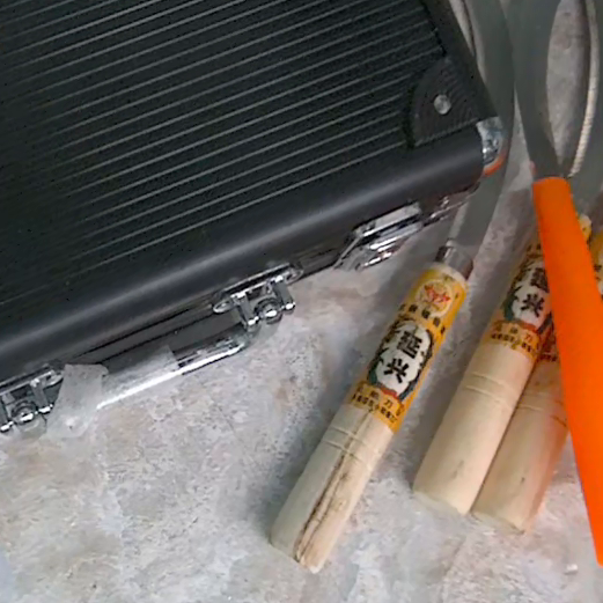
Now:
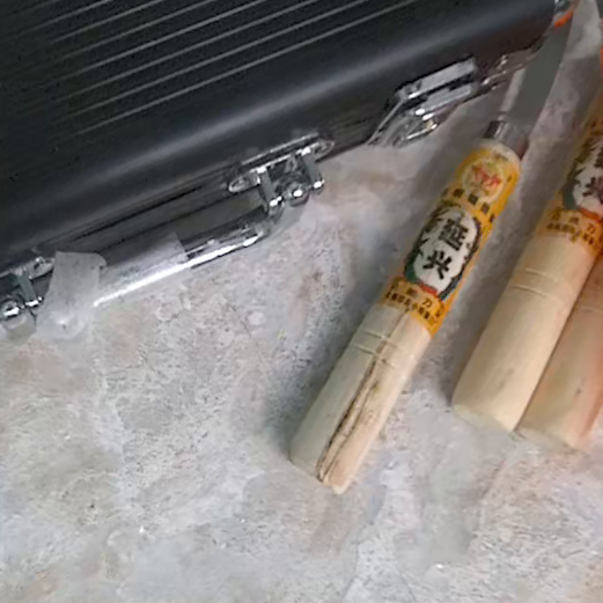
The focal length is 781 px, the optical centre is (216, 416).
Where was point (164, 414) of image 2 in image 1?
[159, 503]
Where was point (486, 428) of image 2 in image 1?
[445, 513]
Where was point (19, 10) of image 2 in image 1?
[38, 169]
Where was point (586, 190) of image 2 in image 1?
[523, 305]
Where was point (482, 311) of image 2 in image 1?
[437, 409]
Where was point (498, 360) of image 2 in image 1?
[451, 452]
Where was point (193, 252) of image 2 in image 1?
[184, 361]
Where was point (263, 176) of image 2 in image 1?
[242, 299]
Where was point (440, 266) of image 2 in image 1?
[398, 372]
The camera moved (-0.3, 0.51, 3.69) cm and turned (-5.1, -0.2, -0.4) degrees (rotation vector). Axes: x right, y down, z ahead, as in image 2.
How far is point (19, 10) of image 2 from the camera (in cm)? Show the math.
Same point in image 1: (38, 169)
Lens distortion: small, but non-square pixels can throw off triangulation
Estimated depth ≈ 21.9 cm
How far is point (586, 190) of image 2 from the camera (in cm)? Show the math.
Same point in image 1: (523, 305)
Lens distortion: small, but non-square pixels can throw off triangulation
Estimated depth ≈ 27.1 cm
